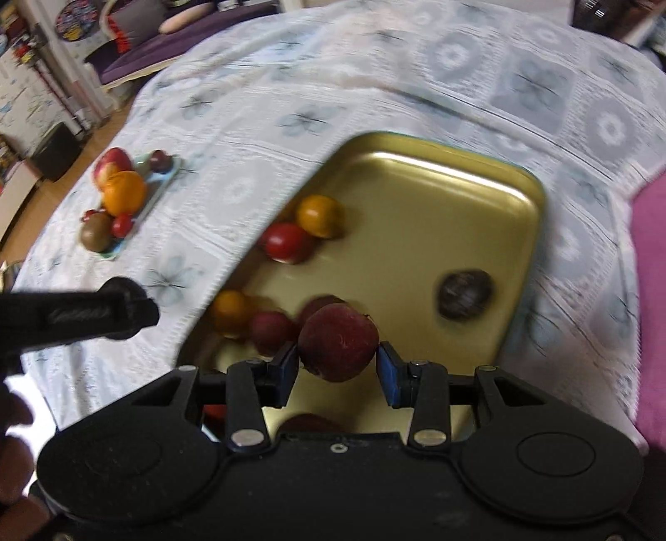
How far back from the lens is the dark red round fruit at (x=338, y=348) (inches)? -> 5.0 in.
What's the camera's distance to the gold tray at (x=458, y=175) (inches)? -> 10.8 in.
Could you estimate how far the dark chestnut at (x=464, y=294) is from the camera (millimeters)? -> 196 mm.
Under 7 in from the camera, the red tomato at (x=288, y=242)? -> No.
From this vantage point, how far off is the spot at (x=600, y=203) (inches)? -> 11.2 in.
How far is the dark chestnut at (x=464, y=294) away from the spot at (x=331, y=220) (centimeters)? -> 12.5 cm.
